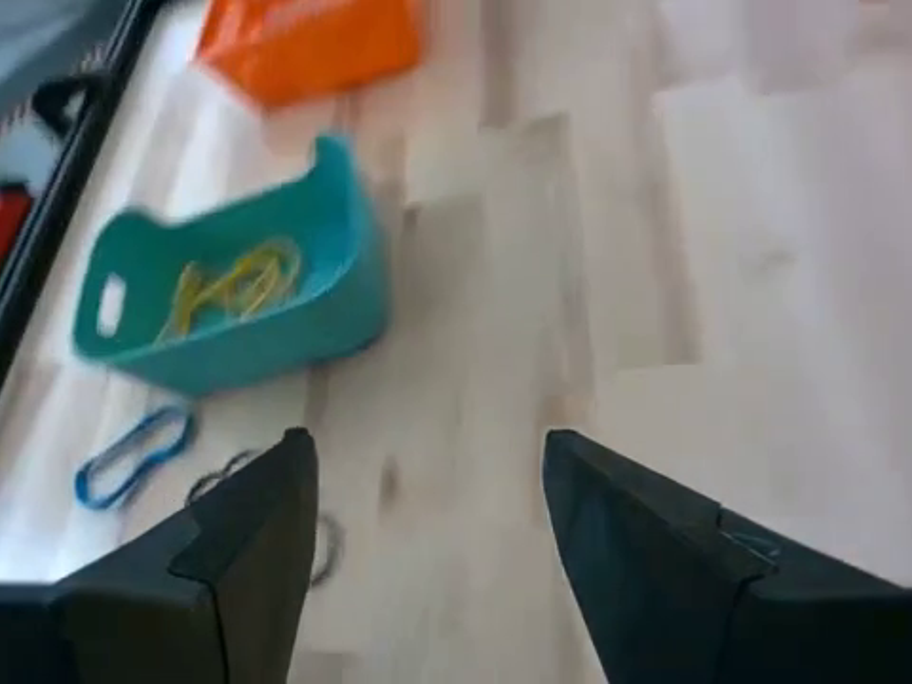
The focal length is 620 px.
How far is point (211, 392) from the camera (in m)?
0.317
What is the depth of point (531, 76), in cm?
35.1
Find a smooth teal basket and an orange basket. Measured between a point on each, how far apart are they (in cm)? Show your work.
Smooth teal basket: pixel (316, 211), depth ≈ 32.1 cm
Orange basket: pixel (293, 48), depth ≈ 38.6 cm
Gap across the image ≈ 11.9 cm
Depth gap = 38.6 - 32.1 = 6.5 cm
Straight-line distance = √(gap across the image² + depth gap²) = √(11.9² + 6.5²) = 13.6 cm
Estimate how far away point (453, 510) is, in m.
0.247
